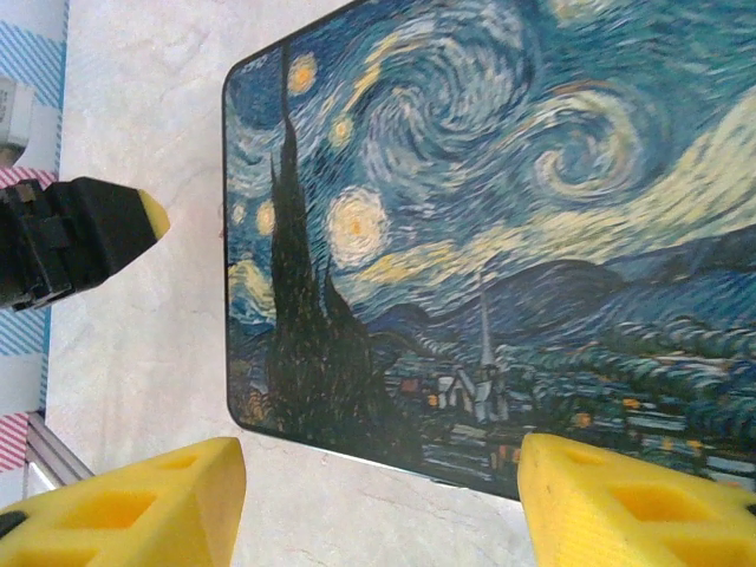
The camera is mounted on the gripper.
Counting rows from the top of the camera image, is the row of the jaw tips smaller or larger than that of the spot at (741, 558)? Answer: Smaller.
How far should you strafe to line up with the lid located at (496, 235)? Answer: 0.036 m right.
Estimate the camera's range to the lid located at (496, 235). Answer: About 0.142 m.
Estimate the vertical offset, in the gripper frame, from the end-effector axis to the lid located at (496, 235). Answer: 0.023 m up.
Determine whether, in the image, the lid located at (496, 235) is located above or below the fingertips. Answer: Above.
